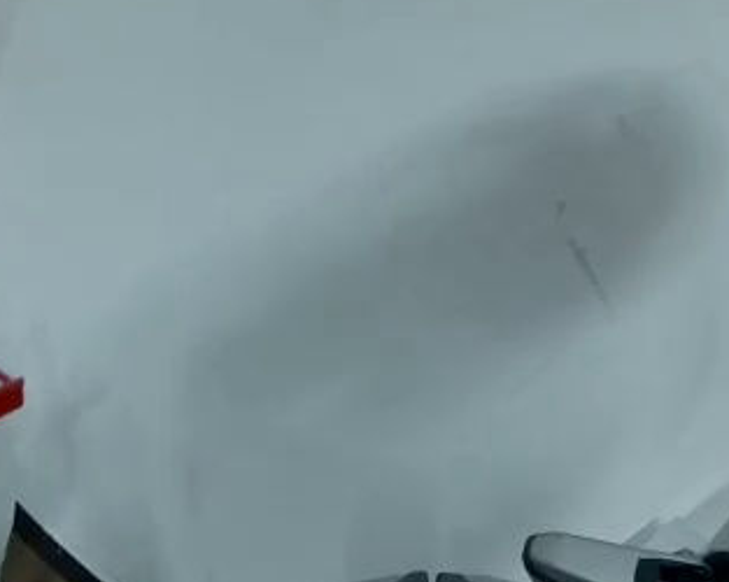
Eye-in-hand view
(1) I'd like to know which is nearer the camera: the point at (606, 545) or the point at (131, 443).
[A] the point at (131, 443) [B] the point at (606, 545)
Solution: B
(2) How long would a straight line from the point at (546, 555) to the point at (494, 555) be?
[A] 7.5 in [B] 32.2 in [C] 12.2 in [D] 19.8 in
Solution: C
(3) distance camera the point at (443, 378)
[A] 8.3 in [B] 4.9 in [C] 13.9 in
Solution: C
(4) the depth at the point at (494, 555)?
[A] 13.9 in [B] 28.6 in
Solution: A
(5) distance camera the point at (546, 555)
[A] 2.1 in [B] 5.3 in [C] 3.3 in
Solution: B
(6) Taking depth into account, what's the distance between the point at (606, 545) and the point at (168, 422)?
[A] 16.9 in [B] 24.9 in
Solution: A
